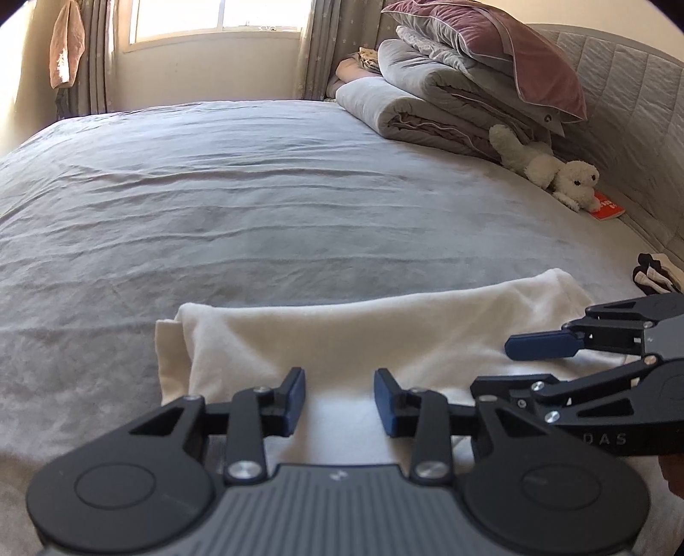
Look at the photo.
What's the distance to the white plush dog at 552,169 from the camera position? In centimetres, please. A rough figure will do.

61 centimetres

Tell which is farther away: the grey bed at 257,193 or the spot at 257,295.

the grey bed at 257,193

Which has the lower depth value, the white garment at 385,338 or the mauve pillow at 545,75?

the white garment

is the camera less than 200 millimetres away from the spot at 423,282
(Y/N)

N

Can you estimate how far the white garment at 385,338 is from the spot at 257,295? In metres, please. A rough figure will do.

0.10 metres

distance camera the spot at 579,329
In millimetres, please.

162 millimetres

